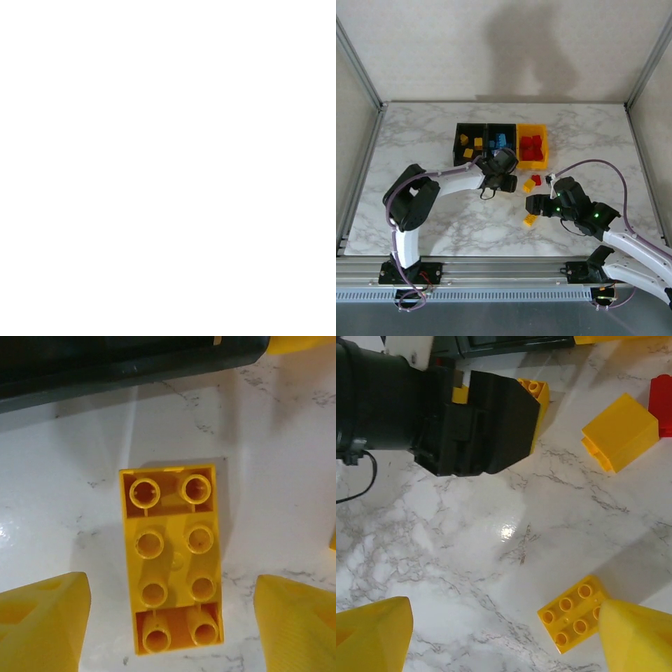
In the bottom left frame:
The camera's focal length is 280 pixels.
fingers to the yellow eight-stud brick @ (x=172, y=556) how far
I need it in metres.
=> It's 0.013 m.
